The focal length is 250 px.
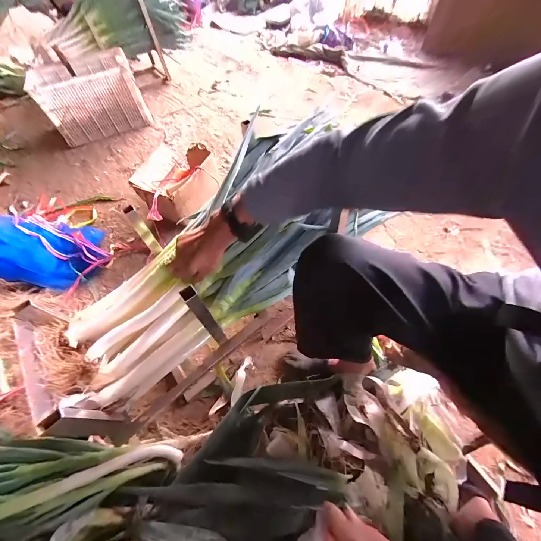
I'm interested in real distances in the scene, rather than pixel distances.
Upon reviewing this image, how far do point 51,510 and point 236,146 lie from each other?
1.385 metres

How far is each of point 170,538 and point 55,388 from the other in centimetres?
35.2

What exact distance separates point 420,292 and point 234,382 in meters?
0.550

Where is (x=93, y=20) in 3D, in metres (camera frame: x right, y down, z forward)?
(-1.023, -1.444, 1.459)

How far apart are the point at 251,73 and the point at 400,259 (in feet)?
6.446

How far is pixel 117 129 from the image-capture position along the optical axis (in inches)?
55.19

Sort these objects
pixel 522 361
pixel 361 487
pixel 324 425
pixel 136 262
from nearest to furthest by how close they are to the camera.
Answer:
pixel 522 361 < pixel 361 487 < pixel 324 425 < pixel 136 262

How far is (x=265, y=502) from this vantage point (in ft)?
1.617

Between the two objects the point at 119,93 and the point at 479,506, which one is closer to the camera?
the point at 479,506

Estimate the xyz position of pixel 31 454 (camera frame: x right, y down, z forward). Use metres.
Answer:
(-0.505, 0.390, 0.534)

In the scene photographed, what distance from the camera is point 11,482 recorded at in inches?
19.44

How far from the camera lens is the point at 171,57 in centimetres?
175.9

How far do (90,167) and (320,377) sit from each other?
58.33 inches

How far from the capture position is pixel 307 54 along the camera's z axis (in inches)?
61.15

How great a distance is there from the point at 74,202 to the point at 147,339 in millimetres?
1007

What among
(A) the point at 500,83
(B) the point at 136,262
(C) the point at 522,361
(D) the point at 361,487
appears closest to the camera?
(A) the point at 500,83

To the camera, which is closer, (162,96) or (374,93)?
(374,93)

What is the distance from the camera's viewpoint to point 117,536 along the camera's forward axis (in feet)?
1.675

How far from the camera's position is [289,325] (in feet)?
2.649

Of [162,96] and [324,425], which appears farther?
[162,96]

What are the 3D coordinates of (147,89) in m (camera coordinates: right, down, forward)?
(-0.816, -1.196, 1.671)

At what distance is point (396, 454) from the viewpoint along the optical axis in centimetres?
52.1

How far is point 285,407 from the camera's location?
0.674 metres
